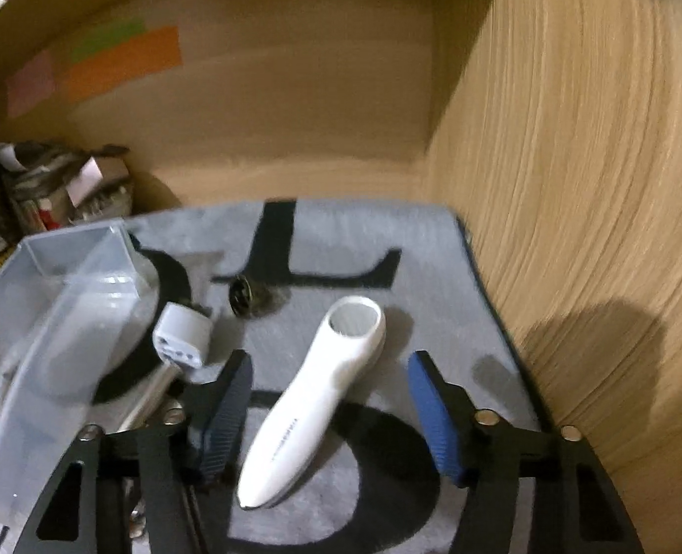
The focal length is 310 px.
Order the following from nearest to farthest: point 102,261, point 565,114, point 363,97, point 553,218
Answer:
1. point 565,114
2. point 553,218
3. point 102,261
4. point 363,97

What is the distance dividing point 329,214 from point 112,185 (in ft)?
1.034

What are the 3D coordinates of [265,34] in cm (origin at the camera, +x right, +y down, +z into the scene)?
(-8.7, -29.3, 27.5)

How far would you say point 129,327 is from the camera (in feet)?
0.714

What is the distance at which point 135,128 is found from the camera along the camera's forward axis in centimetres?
32.5

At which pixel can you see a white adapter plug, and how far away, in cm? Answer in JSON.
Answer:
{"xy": [185, 335], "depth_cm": 18.0}

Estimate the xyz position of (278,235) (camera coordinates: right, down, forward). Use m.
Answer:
(-0.065, -0.044, 0.314)

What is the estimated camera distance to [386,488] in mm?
134

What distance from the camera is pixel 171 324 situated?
7.08 inches

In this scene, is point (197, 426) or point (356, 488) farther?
point (356, 488)

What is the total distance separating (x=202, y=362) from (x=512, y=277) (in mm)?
233

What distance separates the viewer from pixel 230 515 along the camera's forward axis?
11.8 cm

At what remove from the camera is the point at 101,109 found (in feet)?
0.959

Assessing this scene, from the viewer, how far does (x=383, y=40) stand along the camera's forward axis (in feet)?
0.942

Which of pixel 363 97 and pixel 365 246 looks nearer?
pixel 365 246

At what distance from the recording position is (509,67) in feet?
0.532

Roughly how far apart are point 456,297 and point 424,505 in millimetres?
167

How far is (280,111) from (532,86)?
0.974ft
